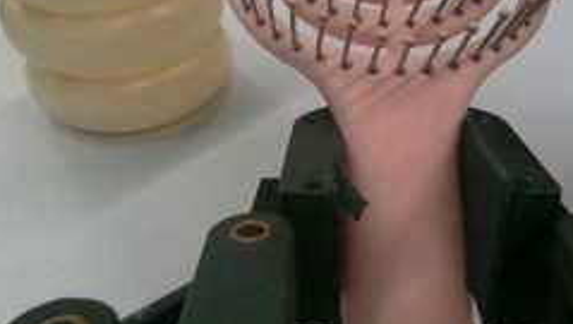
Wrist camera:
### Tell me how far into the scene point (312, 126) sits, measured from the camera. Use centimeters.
Approx. 9.9 cm

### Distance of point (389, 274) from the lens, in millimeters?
Approx. 91 mm

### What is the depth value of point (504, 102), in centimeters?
Approx. 27.9 cm

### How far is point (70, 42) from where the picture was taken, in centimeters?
Approx. 23.3 cm

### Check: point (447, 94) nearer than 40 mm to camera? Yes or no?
No

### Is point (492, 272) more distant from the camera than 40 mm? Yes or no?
Yes

